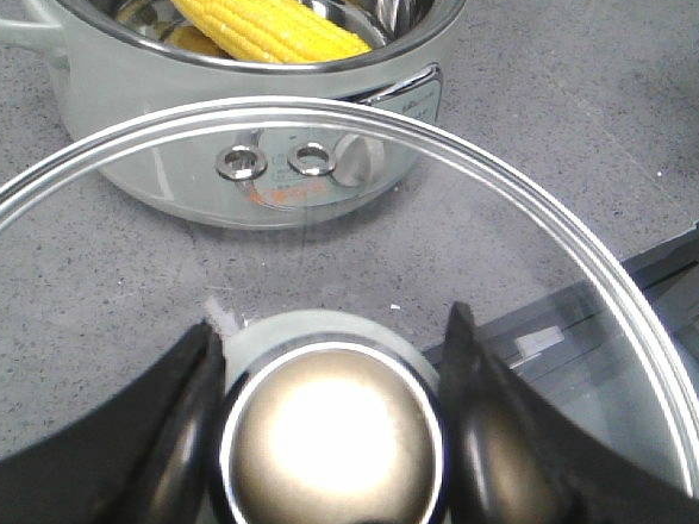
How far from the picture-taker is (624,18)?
577 millimetres

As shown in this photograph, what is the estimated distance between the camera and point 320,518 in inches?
3.73

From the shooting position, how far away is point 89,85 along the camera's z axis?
28.7cm

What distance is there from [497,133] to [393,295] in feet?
0.584

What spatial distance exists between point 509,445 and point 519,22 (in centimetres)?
54.3

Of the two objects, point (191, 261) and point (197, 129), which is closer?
point (197, 129)

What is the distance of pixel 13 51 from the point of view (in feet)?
1.411

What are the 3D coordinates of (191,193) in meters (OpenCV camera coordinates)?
(-0.085, -0.037, 0.313)

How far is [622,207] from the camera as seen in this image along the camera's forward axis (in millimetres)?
427

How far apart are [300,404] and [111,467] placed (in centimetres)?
3.7

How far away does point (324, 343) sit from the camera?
10.6 cm

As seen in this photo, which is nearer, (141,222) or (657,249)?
(141,222)

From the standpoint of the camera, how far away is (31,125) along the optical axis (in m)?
0.392

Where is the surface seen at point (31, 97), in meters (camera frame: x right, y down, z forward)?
(-0.223, -0.116, 0.407)

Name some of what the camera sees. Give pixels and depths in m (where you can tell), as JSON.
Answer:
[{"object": "pot", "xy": [144, 79], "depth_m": 0.265}, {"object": "dark ledge", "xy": [679, 269]}, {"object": "glass lid", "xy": [323, 114]}, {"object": "yellow corn", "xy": [263, 23], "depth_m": 0.344}]

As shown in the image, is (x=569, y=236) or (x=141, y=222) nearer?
(x=569, y=236)

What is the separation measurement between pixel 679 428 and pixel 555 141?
33.2 cm

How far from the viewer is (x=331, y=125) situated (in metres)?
0.209
